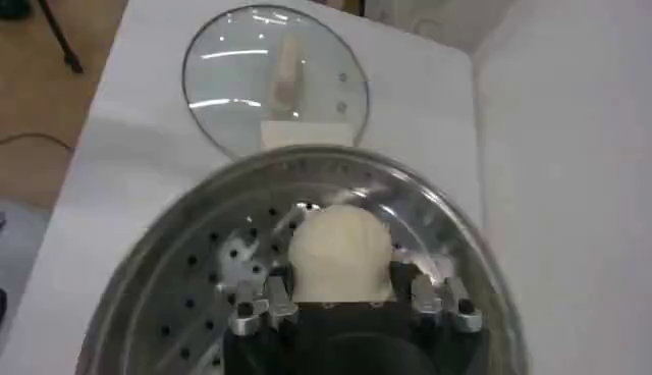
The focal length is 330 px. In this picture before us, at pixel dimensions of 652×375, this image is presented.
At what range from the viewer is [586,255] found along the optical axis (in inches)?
15.37

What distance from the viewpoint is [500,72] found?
1.906 ft

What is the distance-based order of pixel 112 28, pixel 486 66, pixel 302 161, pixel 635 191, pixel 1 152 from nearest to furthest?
pixel 302 161
pixel 635 191
pixel 486 66
pixel 1 152
pixel 112 28

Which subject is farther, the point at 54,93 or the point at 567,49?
the point at 54,93

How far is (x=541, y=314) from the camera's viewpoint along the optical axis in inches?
17.17

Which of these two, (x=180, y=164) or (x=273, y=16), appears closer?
(x=180, y=164)

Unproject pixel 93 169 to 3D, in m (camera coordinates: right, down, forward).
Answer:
(-0.293, -0.028, 0.409)

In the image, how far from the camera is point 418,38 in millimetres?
639

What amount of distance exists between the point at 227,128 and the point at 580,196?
47.1 centimetres

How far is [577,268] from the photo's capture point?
399 mm

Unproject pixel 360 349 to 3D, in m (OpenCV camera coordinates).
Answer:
(0.010, 0.049, 0.104)

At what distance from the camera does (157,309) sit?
0.826 feet

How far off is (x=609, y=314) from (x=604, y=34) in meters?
0.337

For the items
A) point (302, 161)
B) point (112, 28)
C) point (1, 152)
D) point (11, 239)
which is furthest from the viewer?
point (112, 28)

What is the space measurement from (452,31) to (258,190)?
66.4cm

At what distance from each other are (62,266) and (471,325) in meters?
0.432

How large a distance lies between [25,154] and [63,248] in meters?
0.935

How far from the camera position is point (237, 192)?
0.891 ft

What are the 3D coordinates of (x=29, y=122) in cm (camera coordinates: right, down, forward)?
(-96.5, -22.4, 105.8)

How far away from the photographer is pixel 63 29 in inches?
46.65

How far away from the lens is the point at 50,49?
3.775 feet

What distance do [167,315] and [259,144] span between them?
280mm

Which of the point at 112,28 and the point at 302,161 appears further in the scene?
the point at 112,28
